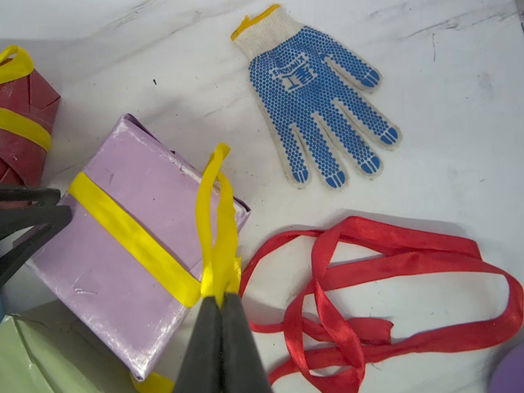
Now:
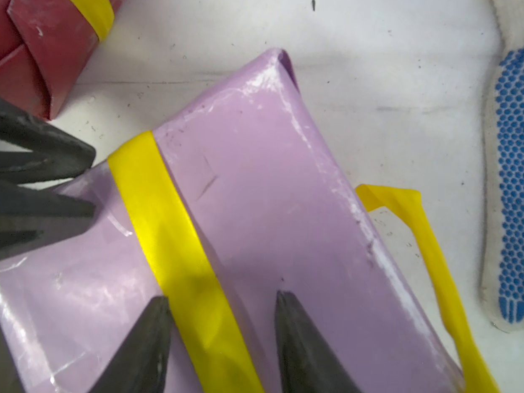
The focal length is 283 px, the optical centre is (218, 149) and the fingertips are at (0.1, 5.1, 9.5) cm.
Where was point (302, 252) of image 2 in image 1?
[157, 184]
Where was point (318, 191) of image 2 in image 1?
[154, 159]
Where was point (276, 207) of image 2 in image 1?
[141, 173]
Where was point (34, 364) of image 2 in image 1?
[63, 287]
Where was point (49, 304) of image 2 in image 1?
[61, 260]
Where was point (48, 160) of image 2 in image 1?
[41, 203]
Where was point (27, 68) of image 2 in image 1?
[14, 179]
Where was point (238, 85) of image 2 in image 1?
[111, 135]
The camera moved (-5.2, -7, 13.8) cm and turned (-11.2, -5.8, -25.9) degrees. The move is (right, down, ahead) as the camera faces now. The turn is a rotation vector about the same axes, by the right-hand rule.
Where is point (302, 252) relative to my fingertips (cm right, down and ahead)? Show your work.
Match in image 1: (157, 184)
Lens distortion: small
With the camera's turn undone = (157, 184) rotated by (11.2, 5.8, 25.9) degrees = (189, 107)
Disparity in y = 107 - 252 = -145 px
Pixels from centre = 107 - 149 = -42 px
Depth = (focal length · move down - pixels from centre · move ahead) / disparity = (283 · (-7) - (-42) · 13.8) / (-145) = (-1981 - (-579.6)) / (-145) = -1401.4 / (-145) = 9.7 cm
Right of the camera ≈ 2.9 cm
Down from the camera ≈ 3.3 cm
From the fingertips = (right, down, depth) - fingertips = (2.9, 3.3, 9.7) - (0.1, 5.1, 9.5) = (2.8, -1.8, 0.2) cm
Between the fingers? maybe
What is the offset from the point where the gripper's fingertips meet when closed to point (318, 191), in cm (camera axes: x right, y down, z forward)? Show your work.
Match in image 1: (154, 159)
Lens distortion: small
With the camera's turn undone = (154, 159) rotated by (11.2, 5.8, 25.9) degrees = (196, 83)
Disparity in x = 196 - 318 = -122 px
Pixels from centre = 196 - 218 = -22 px
Depth = (focal length · move right - pixels from centre · move ahead) / disparity = (283 · (-5.2) - (-22) · 13.8) / (-122) = (-1471.6 - (-303.6)) / (-122) = -1168 / (-122) = 9.6 cm
Right of the camera = (x - centre x) · depth / focal length = (318 - 218) · 9.6 / 283 = 3.4 cm
Down from the camera = (y - centre y) · depth / focal length = (191 - 149) · 9.6 / 283 = 1.4 cm
From the fingertips = (right, down, depth) - fingertips = (3.4, 1.4, 9.6) - (0.1, 5.1, 9.5) = (3.3, -3.7, 0.1) cm
Between the fingers? no
